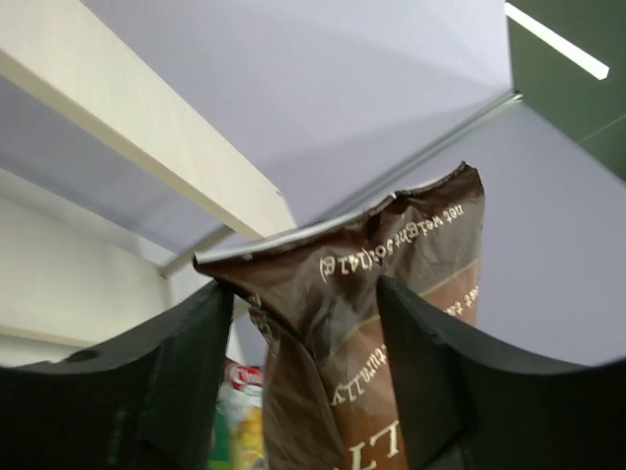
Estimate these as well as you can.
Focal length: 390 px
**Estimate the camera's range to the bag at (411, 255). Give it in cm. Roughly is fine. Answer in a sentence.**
The camera is separated from the bag at (411, 255) by 16 centimeters.

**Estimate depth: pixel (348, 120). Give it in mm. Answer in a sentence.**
Pixel (348, 120) is at a depth of 862 millimeters.

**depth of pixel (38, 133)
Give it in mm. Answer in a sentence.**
From where the picture was taken, pixel (38, 133) is about 629 millimeters away.

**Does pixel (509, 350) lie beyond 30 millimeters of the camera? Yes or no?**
yes

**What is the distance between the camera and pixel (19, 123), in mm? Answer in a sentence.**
Pixel (19, 123) appears at a camera distance of 606 millimeters.

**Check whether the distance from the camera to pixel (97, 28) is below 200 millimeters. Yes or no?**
no

